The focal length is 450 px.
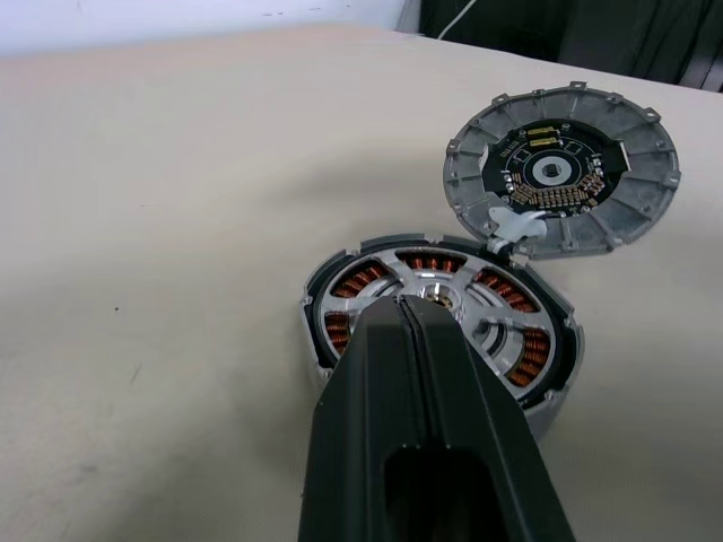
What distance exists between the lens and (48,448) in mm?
129

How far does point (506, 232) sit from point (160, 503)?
13.5 cm

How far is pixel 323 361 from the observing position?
0.131 m

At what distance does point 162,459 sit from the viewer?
12.7cm

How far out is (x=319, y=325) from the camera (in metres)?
0.136

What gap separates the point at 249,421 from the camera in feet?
0.449

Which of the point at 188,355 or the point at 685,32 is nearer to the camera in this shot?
the point at 188,355

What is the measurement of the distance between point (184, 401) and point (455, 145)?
0.137 m

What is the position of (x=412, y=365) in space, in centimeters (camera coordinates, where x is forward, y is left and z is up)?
(6.8, -0.8, -1.4)

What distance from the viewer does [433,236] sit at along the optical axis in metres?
0.164

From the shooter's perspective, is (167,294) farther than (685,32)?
No

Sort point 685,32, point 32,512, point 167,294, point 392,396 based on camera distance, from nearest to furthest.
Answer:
point 392,396 < point 32,512 < point 167,294 < point 685,32

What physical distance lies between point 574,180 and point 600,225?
0.020 m

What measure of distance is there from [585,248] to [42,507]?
7.07 inches

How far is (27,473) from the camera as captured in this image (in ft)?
0.402

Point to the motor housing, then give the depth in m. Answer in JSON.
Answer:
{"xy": [475, 299], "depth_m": 0.141}

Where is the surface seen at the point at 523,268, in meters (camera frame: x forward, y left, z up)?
(0.151, -0.055, 0.001)

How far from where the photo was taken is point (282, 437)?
0.132 m

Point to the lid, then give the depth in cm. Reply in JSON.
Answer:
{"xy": [565, 169], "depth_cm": 16.3}
